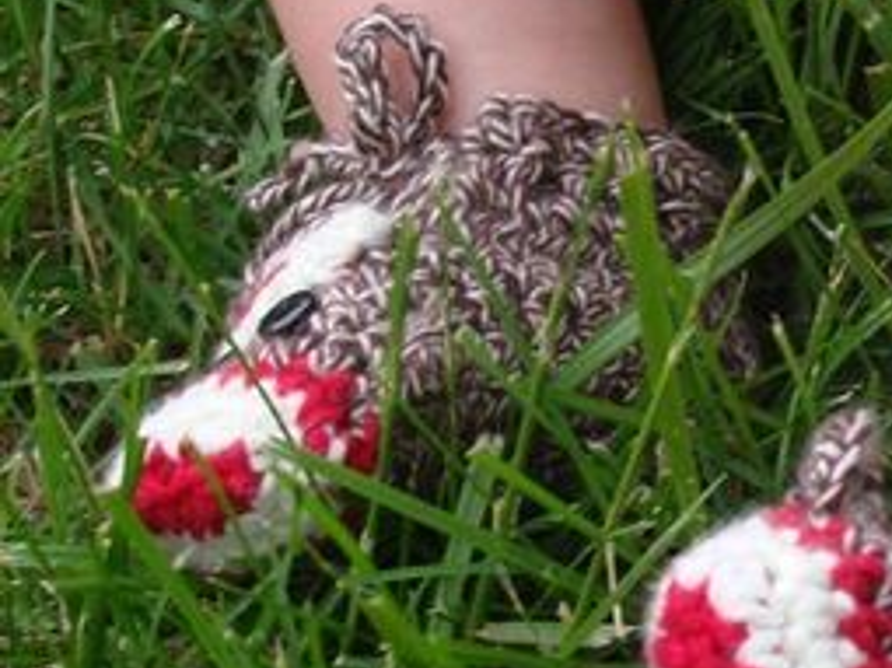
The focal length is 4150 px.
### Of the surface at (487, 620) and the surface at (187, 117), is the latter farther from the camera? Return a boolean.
True

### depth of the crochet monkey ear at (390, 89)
Depth: 70.0 cm.

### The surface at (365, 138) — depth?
70.2 cm or so.

